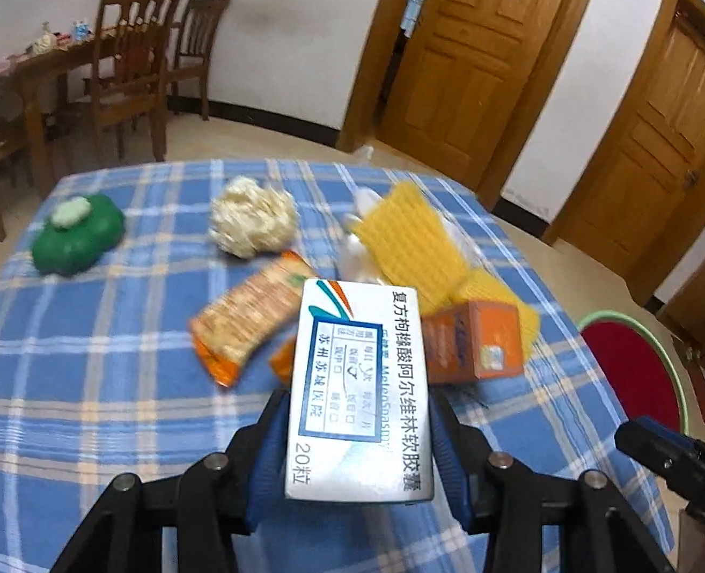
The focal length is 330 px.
- need distance point (x=502, y=470) to point (x=487, y=410)
(in cm) Roughly is fine.
= 15
- Checking: how far is point (x=102, y=251) from my camera right now, in cm? Roughly is fine.
= 21
- How far off is point (x=502, y=470) from whoever took this picture, in cm? Roughly is fine.
= 7
- Estimate the distance from the camera to point (x=382, y=146). (in cm) Roughly is fine.
= 209
- Need the farther of point (x=302, y=386) and point (x=487, y=410) from the camera.
= point (x=487, y=410)
- Please give distance of point (x=454, y=419) from point (x=302, y=386). (in cm) Roughly is fine.
= 5
- Given 10 cm, is point (x=267, y=288) nearer the camera than that? True or false?
= False
